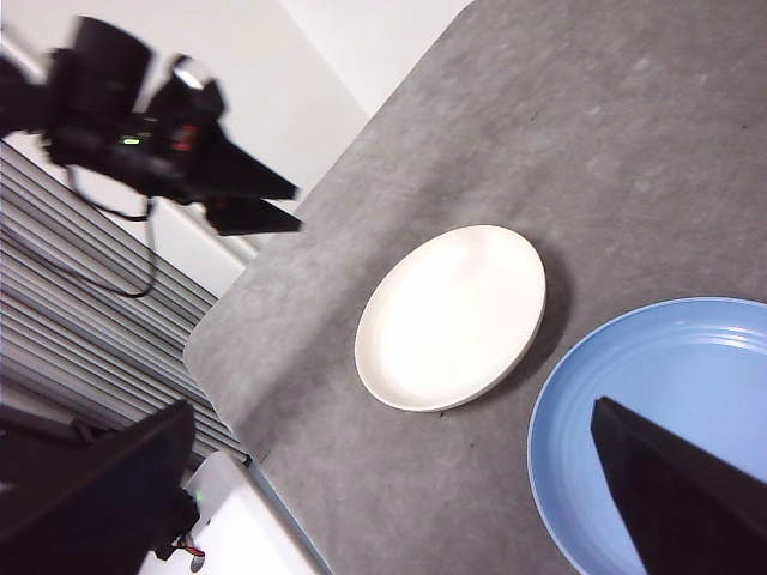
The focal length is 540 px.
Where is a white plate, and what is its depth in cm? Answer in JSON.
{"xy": [451, 318], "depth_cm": 50.7}
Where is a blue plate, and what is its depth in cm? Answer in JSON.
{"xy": [683, 362], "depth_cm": 35.4}
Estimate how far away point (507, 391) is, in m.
0.433
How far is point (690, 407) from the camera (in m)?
0.340
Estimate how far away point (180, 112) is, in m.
0.370
